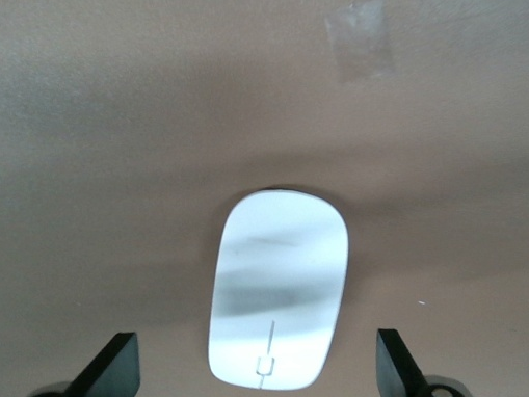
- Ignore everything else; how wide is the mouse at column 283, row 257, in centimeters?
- approx. 6.1 centimeters
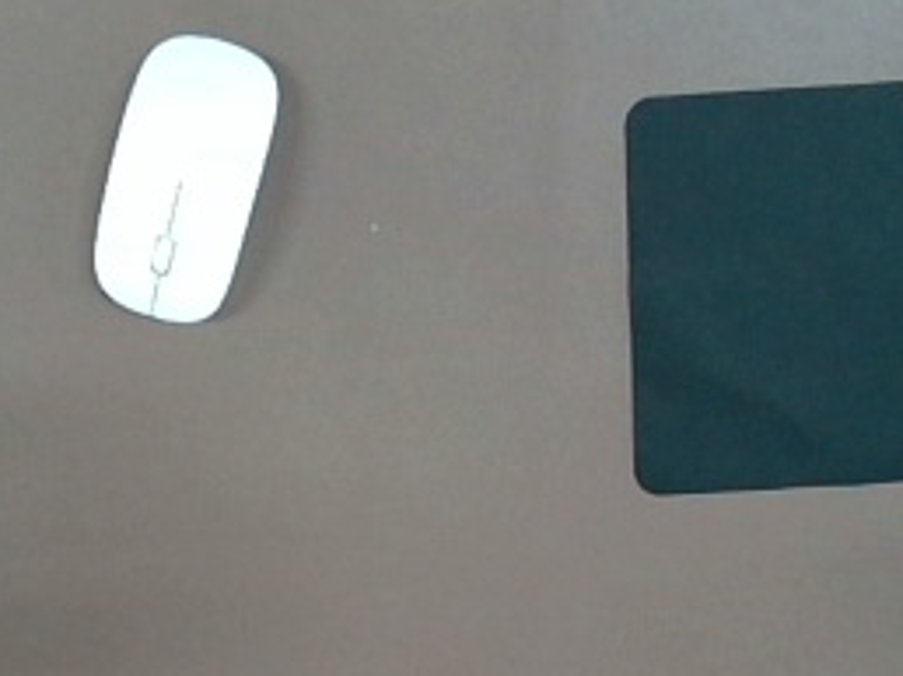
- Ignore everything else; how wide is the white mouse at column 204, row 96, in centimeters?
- approx. 5.9 centimeters
